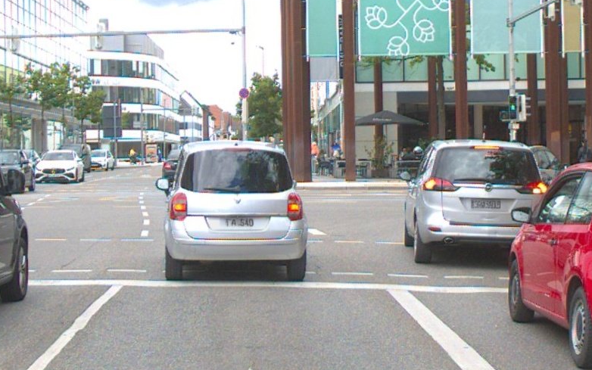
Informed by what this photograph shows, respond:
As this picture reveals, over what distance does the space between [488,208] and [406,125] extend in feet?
159

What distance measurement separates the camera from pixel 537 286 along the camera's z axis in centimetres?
1062

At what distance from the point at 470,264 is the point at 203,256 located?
16.0ft

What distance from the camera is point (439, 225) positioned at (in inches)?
641

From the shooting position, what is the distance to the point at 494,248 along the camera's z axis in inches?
669

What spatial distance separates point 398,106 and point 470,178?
48.8 m

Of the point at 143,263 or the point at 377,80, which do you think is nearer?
the point at 143,263

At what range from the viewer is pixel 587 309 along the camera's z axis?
29.7ft

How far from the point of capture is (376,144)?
55039mm

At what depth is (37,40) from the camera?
47.4 meters

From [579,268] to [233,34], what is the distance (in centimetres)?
3945

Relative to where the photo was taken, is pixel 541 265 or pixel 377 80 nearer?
pixel 541 265

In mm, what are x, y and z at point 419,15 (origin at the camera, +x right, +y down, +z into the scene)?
(4809, -6310, 47568)

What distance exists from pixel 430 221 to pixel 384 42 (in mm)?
31620

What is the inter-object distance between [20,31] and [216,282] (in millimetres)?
35841

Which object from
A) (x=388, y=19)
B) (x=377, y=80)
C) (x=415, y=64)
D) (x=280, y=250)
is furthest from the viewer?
(x=377, y=80)

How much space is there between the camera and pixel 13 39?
47.3 metres

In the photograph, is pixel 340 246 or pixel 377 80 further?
pixel 377 80

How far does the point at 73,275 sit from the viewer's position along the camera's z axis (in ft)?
48.7

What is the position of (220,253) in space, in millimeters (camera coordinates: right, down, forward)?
(-826, 715, 13453)

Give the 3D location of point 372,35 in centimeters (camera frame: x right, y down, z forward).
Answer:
(300, -557, 4752)

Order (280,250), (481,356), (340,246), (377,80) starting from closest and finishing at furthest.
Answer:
(481,356), (280,250), (340,246), (377,80)

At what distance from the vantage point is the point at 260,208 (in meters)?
13.5
